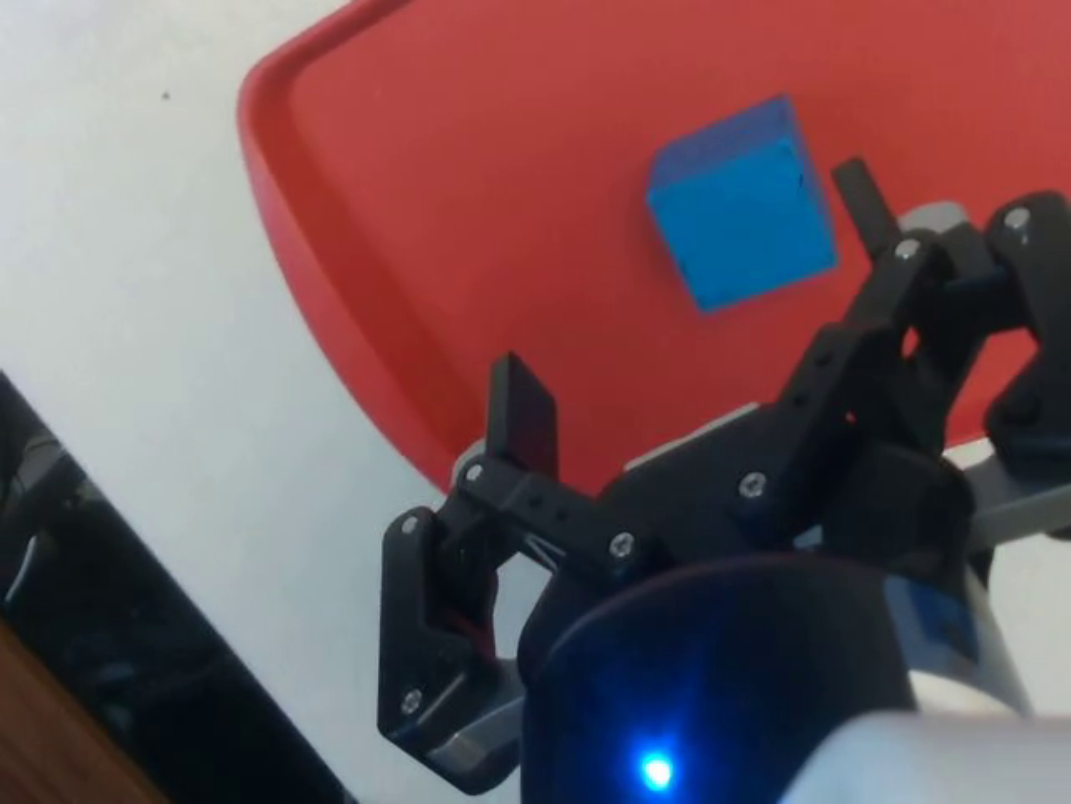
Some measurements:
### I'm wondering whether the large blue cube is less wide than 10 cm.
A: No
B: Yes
B: Yes

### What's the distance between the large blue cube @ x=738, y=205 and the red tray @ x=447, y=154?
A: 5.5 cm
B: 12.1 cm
B: 12.1 cm

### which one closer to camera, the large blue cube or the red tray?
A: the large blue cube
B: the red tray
A: the large blue cube

